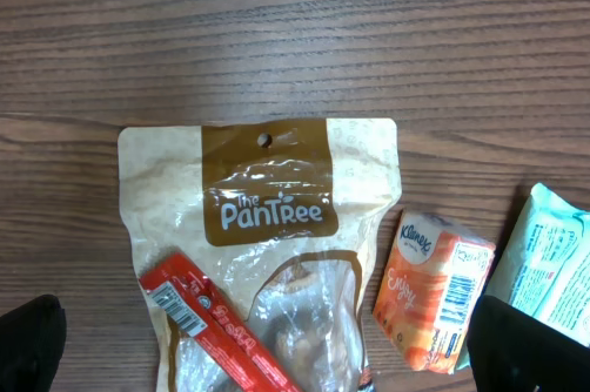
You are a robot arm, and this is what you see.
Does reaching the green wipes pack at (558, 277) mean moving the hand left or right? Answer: Right
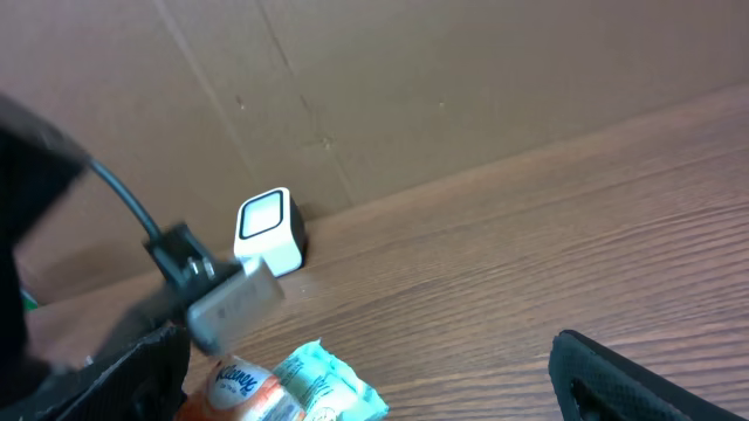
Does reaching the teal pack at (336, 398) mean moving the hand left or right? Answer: Left
